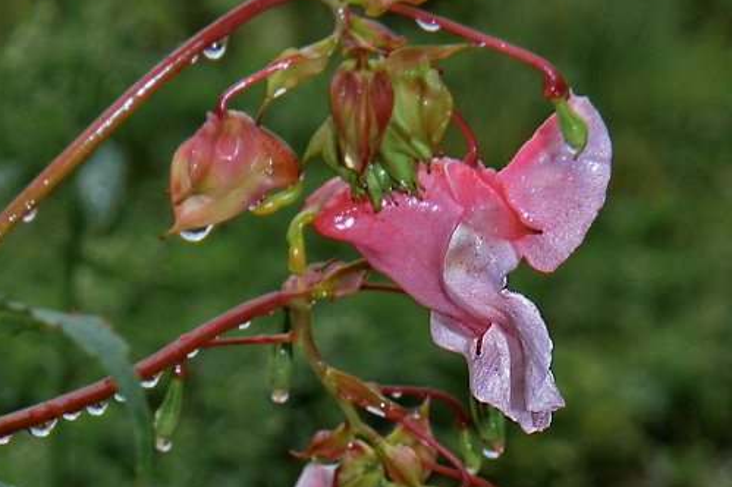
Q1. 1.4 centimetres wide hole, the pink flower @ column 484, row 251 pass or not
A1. no

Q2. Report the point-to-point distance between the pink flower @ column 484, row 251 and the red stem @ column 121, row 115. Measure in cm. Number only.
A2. 5.3

